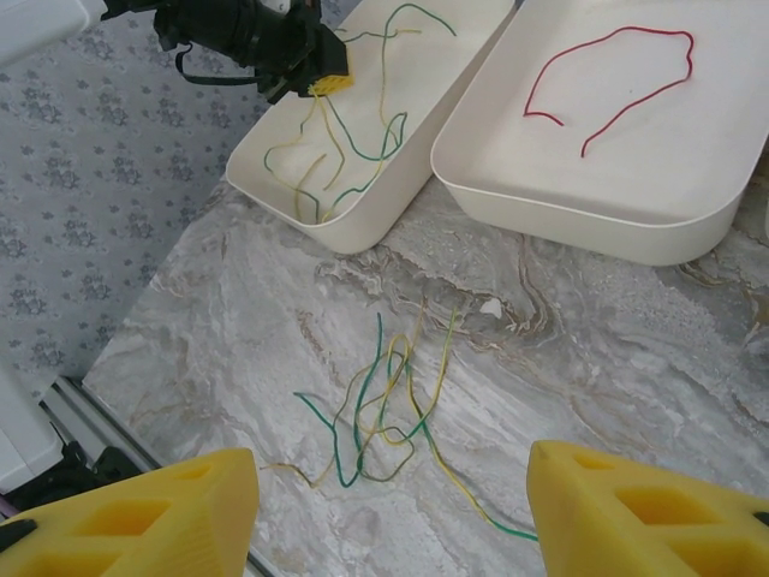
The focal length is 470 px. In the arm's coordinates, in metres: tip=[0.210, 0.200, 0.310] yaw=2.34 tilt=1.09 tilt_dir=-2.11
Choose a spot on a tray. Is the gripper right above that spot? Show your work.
Tray: at (653, 192)
Going straight down, the gripper lands at: (586, 557)
Error right in the image ≈ 0.122 m
Error up in the image ≈ 0.271 m
Image right, in the arm's axes = (cos(yaw), sin(yaw)) = (cos(2.34), sin(2.34)) = (-0.696, 0.718)
Image up, in the arm's axes = (-sin(yaw), cos(yaw)) = (-0.718, -0.696)
Move = error right × image right + error up × image up = 0.122 × (-0.696, 0.718) + 0.271 × (-0.718, -0.696) = (-0.279, -0.101) m
New position = tip + move = (0.210, 0.200) + (-0.279, -0.101) = (-0.069, 0.099) m
Length of the move = √((-0.279)² + (-0.101)²) = 0.297 m
Lined up (within 0.02 m)? 0.297 ≥ 0.02, so no
